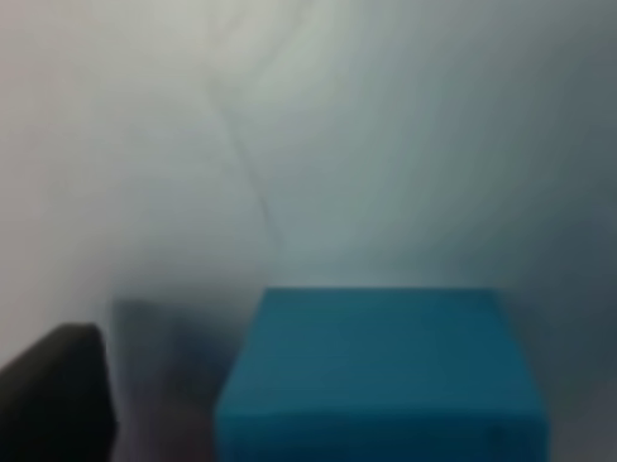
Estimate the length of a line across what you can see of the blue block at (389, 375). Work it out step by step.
Actual span ≈ 4.0 cm
Opposite edges: (230, 375), (530, 375)
Span in pixels = 530 − 230 = 300 px
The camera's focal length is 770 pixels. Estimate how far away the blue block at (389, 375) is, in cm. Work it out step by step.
Depth = focal length × actual span / span in pixels = 770 × 4.0 / 300 = 10.3 cm
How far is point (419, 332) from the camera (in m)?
0.115
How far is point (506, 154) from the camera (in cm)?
12.6
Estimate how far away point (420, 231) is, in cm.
12.9
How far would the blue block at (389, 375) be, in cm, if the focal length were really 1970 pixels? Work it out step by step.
Depth = focal length × actual span / span in pixels = 1970 × 4.0 / 300 = 26.3 cm
